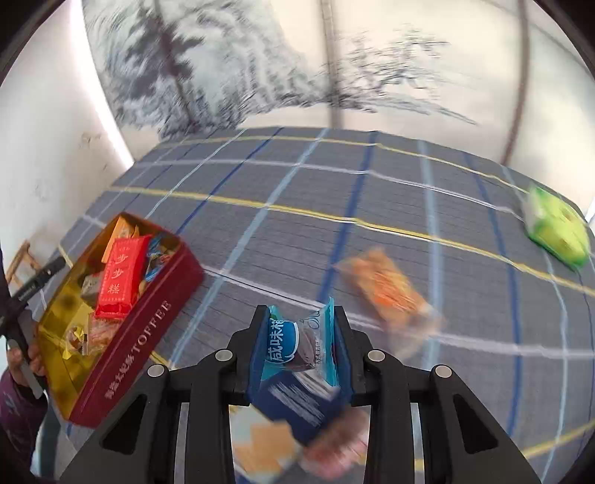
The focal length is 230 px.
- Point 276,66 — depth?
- approx. 461 mm
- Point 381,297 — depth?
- approx. 174 mm
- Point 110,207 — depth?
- approx. 382 mm
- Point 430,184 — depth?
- approx. 291 mm
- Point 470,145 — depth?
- approx. 422 mm
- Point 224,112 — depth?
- approx. 606 mm
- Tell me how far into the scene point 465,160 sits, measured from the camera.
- approx. 337 mm
